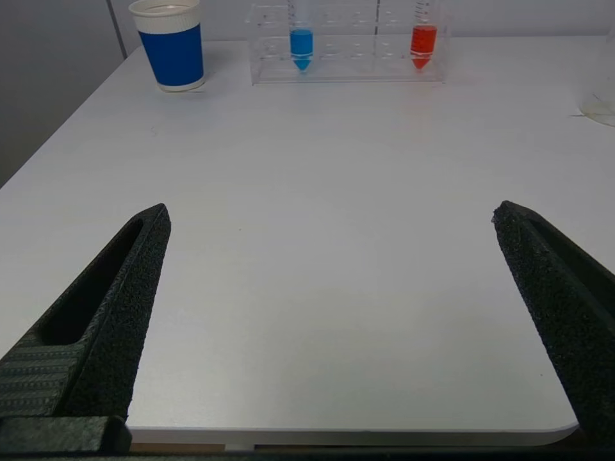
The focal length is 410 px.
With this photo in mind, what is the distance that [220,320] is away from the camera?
0.826 ft

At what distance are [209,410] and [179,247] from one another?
0.127 metres

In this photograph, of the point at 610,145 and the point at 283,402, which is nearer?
the point at 283,402

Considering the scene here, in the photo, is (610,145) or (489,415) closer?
(489,415)

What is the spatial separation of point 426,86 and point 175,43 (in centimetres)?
29.6

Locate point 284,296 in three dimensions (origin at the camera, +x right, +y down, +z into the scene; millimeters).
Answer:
(-15, 42, 264)

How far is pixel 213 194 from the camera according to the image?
0.345 meters

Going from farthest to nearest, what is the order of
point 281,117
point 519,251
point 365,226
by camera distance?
point 281,117 > point 365,226 > point 519,251

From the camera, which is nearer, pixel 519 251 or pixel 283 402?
pixel 519 251

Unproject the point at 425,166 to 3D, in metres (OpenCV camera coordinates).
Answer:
(0.105, -0.058, 0.370)

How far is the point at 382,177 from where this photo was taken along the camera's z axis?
0.358 m

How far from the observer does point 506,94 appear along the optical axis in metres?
0.476

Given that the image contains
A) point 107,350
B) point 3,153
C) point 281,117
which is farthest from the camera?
point 3,153

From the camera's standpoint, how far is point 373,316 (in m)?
0.251

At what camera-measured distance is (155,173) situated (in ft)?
1.219

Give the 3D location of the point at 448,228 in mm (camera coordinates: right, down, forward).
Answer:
(105, -1, 308)

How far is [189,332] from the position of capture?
0.246 m

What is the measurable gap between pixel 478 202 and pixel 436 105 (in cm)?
17.1

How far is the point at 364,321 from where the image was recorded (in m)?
0.249

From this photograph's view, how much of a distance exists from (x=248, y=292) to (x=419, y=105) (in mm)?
308

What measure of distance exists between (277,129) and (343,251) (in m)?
0.187

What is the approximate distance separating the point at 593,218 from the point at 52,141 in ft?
1.641

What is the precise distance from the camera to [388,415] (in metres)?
0.207
